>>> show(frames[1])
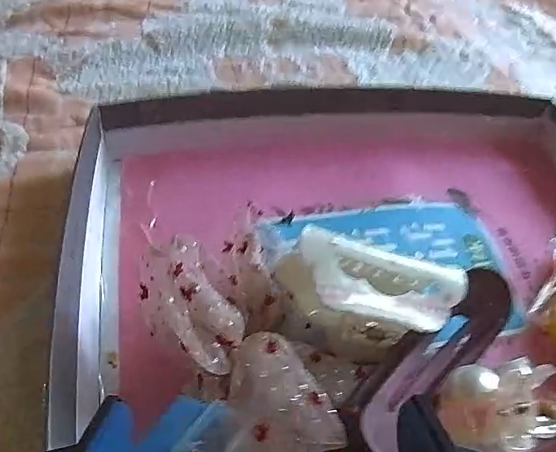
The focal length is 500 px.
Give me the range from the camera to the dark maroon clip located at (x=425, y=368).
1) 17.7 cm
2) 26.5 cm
1
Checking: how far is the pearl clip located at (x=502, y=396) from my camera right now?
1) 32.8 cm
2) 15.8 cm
2
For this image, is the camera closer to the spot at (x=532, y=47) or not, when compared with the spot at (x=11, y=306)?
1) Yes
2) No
2
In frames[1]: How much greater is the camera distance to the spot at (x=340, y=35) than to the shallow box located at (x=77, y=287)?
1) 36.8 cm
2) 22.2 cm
2
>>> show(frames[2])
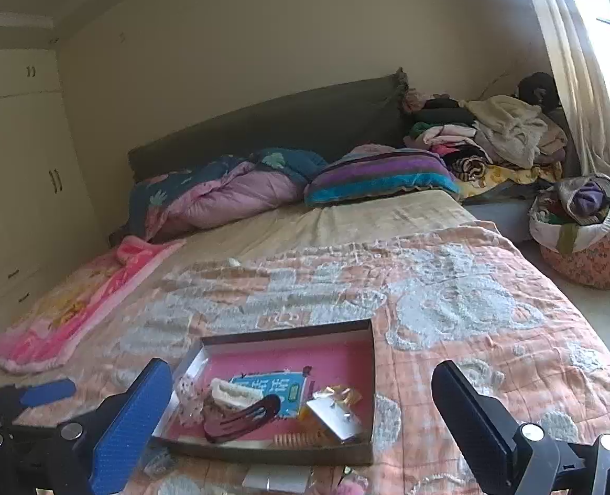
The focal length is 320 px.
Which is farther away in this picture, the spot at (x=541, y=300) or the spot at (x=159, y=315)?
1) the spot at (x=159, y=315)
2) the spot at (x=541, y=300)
1
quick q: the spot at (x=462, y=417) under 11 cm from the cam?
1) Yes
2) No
1
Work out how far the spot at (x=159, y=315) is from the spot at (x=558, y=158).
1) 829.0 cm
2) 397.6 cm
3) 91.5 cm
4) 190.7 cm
4
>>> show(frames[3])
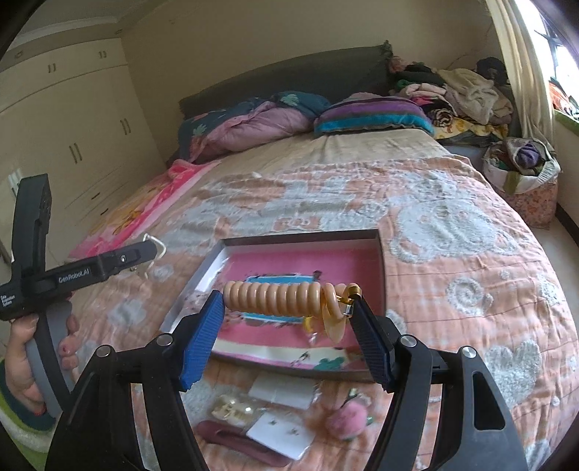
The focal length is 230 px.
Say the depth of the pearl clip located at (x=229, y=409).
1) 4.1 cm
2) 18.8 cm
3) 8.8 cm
2
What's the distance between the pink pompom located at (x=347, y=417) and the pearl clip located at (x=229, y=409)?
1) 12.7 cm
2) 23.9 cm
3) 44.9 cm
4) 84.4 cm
1
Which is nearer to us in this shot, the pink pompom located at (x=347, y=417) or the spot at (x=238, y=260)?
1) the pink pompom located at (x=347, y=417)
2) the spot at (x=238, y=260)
1
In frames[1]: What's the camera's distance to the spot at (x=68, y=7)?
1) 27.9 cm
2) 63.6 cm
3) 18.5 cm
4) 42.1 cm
4
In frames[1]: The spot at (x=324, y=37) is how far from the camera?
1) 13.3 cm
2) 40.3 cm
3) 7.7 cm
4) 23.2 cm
2
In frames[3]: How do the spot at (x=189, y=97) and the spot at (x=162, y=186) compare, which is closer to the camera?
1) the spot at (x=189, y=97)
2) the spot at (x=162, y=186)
2
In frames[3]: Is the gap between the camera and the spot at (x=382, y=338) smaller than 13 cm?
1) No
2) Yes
2
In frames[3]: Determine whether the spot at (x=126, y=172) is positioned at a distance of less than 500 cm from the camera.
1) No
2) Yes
2
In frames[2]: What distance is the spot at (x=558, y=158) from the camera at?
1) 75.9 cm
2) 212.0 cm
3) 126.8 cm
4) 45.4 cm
3
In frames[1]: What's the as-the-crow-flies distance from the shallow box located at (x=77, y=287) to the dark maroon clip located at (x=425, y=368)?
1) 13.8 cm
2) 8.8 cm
1
